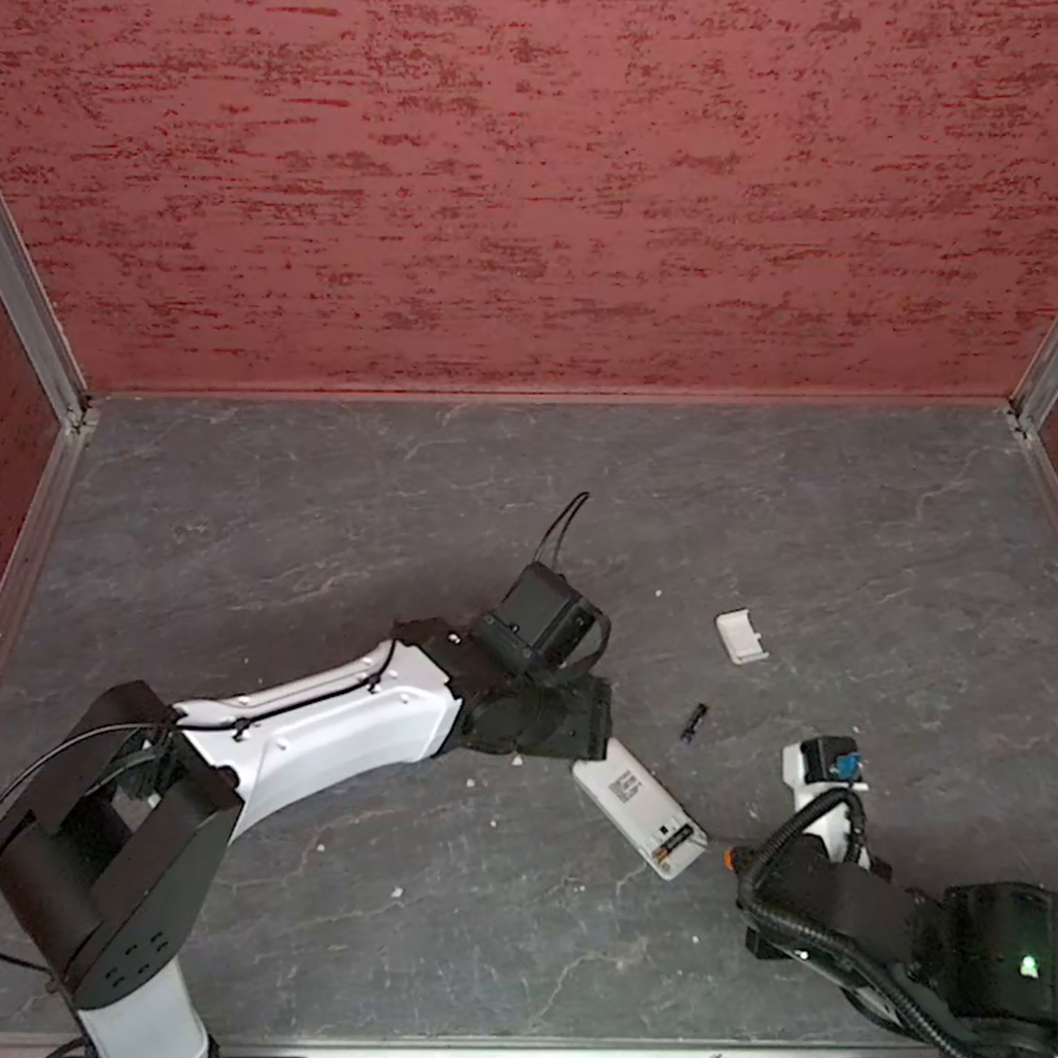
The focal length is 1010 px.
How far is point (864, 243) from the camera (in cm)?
109.7
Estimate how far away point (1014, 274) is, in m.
1.136
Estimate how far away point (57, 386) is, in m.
1.233
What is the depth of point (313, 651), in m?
1.019
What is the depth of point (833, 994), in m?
0.817
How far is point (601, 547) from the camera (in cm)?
110.0
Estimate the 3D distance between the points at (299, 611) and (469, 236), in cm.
43.9
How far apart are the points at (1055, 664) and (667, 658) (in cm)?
39.1
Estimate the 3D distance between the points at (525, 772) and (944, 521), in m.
0.563
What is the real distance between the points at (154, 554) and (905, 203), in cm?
88.3
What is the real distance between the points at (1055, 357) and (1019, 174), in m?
0.262
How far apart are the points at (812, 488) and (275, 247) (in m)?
0.664
